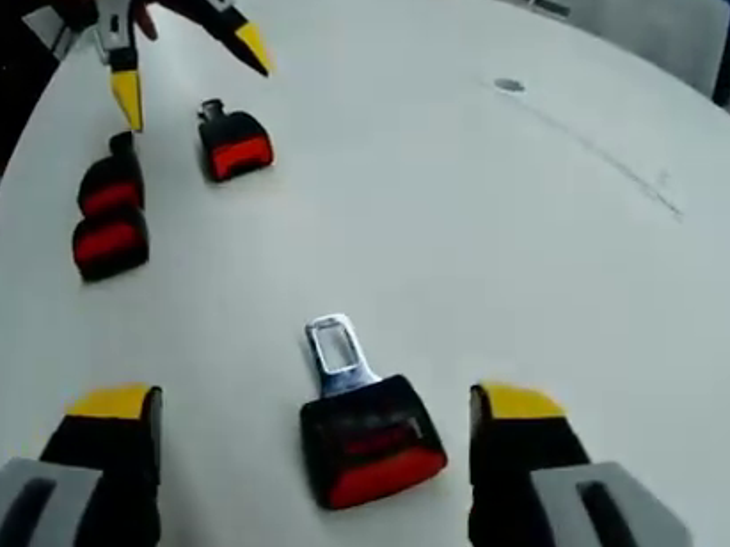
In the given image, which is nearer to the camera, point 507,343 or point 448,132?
point 507,343

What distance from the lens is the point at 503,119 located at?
337mm

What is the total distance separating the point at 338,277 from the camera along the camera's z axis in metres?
0.211

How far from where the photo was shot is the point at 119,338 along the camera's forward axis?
0.178 metres

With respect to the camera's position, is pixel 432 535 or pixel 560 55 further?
pixel 560 55

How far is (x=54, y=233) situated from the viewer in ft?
0.747

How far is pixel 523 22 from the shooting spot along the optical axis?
0.665m

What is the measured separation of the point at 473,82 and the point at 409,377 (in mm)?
368

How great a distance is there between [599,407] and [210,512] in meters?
0.190

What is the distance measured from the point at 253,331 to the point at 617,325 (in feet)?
0.693

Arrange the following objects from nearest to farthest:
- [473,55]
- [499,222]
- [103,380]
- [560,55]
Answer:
[103,380]
[499,222]
[473,55]
[560,55]

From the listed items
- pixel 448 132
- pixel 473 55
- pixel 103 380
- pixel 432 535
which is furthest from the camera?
pixel 473 55

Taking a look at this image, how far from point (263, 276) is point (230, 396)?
0.075m

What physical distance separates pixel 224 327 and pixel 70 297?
11.8 centimetres

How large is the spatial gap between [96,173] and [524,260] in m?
0.314

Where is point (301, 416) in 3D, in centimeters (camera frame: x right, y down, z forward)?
(-2.4, 5.8, 14.3)

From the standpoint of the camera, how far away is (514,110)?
0.352 m

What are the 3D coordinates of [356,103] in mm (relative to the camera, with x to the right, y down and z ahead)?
(-5, -168, 349)

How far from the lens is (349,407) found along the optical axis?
0.455 ft

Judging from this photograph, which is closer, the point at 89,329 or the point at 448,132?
the point at 89,329

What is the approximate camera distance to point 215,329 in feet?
0.614

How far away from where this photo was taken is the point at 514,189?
265mm

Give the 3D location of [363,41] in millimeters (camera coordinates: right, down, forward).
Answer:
(9, -347, 492)
